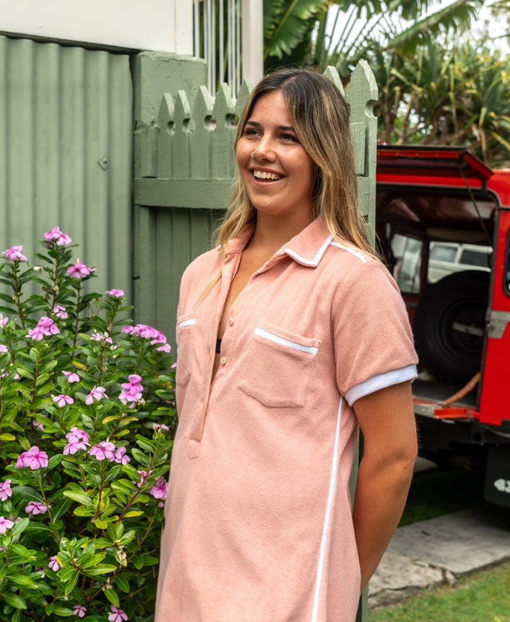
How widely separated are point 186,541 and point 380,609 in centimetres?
363

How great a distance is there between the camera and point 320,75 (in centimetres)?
226

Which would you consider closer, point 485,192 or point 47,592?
point 47,592

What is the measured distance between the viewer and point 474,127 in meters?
15.9

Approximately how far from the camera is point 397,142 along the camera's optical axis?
1733 centimetres

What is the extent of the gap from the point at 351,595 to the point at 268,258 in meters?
0.82

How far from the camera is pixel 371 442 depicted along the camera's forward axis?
2.11 meters

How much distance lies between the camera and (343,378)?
81.4 inches

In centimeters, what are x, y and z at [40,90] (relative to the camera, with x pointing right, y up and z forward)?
(-87, 90, 382)

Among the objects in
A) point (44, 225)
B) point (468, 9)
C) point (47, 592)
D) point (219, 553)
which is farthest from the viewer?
point (468, 9)

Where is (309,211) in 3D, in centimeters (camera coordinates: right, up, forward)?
(13, 24, 228)

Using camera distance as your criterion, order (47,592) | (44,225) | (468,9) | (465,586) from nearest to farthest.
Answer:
(47,592), (44,225), (465,586), (468,9)

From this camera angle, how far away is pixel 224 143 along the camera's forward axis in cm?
352

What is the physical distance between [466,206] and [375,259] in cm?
536

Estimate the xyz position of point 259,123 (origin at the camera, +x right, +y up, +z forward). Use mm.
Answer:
(10, 444, 2234)

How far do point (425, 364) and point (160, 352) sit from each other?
4462mm

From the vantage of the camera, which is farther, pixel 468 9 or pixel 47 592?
pixel 468 9

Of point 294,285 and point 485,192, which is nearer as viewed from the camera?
point 294,285

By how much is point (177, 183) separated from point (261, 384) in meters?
1.85

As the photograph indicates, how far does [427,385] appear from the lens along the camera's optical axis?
24.6 ft

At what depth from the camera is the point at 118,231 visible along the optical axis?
407cm

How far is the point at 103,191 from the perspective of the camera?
13.2ft

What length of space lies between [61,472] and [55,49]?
1748 millimetres
